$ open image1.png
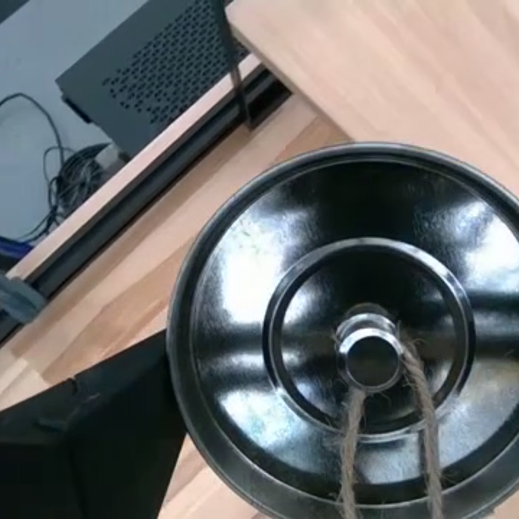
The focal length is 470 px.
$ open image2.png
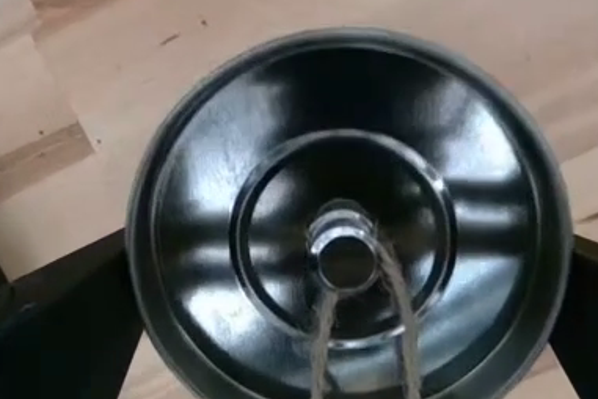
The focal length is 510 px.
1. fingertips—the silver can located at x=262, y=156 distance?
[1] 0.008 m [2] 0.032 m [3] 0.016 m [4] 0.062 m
2
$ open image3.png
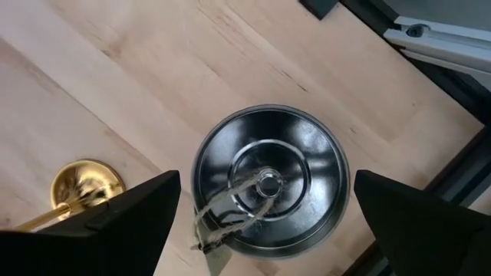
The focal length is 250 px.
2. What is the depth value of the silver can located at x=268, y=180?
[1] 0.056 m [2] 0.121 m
2
